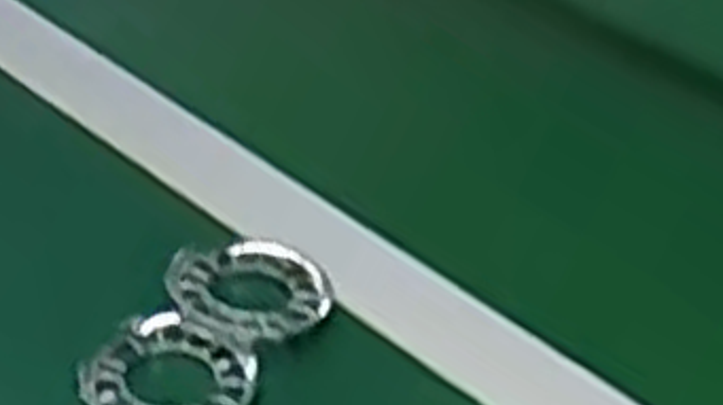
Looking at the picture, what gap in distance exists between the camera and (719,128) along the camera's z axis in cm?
81.4

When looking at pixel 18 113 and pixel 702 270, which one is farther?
pixel 702 270

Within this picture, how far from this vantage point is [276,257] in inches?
22.18

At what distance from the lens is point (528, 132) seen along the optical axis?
2.552 feet

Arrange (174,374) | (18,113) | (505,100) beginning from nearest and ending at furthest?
(174,374)
(18,113)
(505,100)

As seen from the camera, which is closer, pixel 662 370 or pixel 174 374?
pixel 174 374

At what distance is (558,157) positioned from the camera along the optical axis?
2.566 feet

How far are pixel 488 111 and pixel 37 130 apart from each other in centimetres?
26.3

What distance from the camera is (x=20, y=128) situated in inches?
23.30

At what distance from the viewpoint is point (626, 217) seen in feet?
2.60

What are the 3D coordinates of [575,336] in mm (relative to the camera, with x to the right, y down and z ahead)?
(109, 69, 797)

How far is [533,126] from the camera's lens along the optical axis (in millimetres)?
779

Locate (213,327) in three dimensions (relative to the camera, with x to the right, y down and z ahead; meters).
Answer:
(-0.052, 0.043, 0.533)

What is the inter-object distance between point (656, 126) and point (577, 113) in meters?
0.04

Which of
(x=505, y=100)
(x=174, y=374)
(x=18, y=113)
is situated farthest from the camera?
(x=505, y=100)

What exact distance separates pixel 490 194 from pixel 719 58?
0.16m

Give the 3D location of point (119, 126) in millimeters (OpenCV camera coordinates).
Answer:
(-97, -31, 619)

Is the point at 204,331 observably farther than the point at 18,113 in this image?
No

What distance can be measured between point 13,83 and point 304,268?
146mm

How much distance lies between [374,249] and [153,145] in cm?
9.9

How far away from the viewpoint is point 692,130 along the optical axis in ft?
2.64

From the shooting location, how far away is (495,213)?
0.78 m

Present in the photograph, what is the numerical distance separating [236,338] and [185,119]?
0.14 meters
